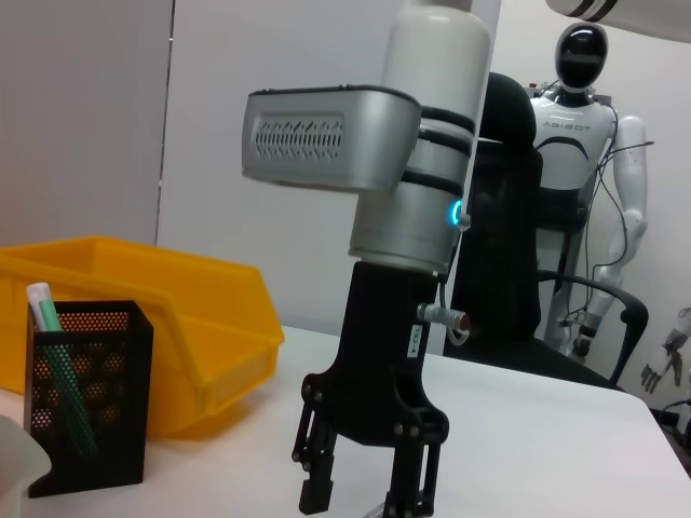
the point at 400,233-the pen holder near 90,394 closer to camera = point at 400,233
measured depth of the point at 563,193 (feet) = 7.6
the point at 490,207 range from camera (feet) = 6.5
